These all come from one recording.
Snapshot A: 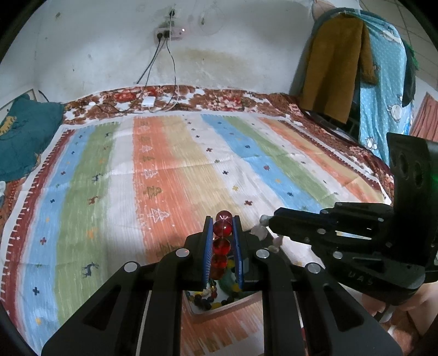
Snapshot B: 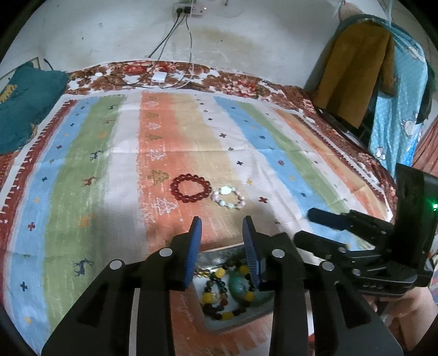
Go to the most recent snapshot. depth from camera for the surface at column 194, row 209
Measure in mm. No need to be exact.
Measured from the camera, the surface at column 194, row 209 is 280 mm away.
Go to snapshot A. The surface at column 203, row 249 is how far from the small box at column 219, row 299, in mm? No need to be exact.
A string stretched from the small box at column 219, row 299 to the surface at column 203, row 249 would measure 178 mm.
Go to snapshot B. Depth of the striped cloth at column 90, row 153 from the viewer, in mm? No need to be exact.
Judging by eye, the striped cloth at column 90, row 153 is 290 mm from the camera.
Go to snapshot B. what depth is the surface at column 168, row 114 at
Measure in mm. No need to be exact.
Measured from the camera, the surface at column 168, row 114 is 487 mm away.
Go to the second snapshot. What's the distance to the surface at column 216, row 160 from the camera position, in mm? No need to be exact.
The distance from the camera to the surface at column 216, row 160 is 389 mm.
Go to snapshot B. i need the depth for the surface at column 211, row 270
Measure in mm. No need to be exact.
In camera coordinates, the surface at column 211, row 270 has a depth of 205 mm.
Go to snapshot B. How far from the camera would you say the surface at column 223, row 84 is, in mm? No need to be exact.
The camera depth at the surface at column 223, row 84 is 838 mm.
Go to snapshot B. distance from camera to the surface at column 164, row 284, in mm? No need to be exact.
The camera is separated from the surface at column 164, row 284 by 57 mm.
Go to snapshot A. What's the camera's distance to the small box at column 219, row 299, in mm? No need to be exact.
The camera is separated from the small box at column 219, row 299 by 198 mm.
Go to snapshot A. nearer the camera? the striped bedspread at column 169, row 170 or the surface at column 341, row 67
Out of the striped bedspread at column 169, row 170 and the surface at column 341, row 67, closest to the camera is the striped bedspread at column 169, row 170.
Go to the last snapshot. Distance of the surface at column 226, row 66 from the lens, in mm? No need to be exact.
From the lens, the surface at column 226, row 66 is about 926 mm away.
